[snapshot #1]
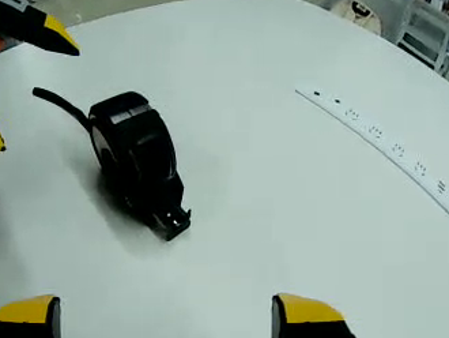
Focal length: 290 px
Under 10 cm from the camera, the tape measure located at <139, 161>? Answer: nope
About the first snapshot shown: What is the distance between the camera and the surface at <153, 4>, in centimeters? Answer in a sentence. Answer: It's roughly 277.7 cm from the lens.
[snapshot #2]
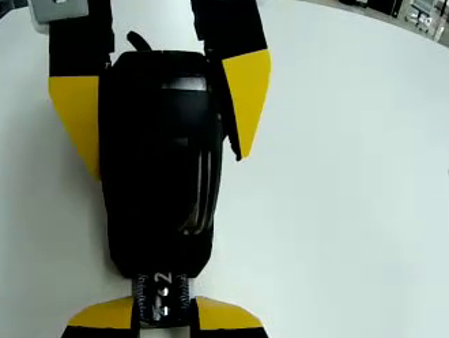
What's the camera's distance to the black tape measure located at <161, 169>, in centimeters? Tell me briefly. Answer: Close to 9.2 cm.
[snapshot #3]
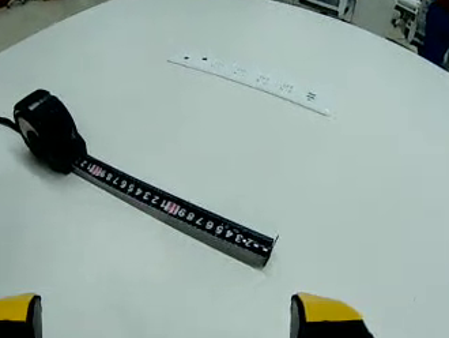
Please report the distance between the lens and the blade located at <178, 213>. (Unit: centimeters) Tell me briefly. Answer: 26.3 cm.
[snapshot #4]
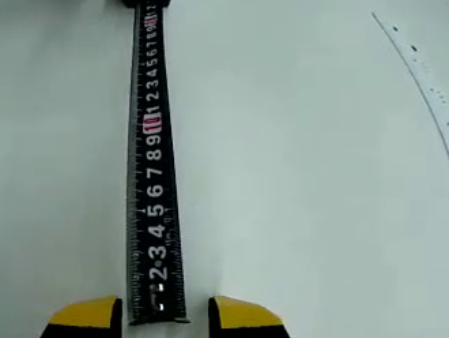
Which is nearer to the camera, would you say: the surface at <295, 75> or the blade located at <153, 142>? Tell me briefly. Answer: Closer: the blade located at <153, 142>
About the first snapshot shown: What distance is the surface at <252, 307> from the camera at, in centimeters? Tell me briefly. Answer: Approximately 19.2 cm.
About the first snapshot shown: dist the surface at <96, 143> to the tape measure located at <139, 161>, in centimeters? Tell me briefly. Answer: Estimated: 5.4 cm.
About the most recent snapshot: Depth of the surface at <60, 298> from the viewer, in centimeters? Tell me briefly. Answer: 11.5 cm, roughly.
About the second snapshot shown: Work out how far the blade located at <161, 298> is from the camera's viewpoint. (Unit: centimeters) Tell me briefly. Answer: Around 11.1 cm.
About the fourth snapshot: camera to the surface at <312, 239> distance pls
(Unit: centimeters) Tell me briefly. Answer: Roughly 15.6 cm.
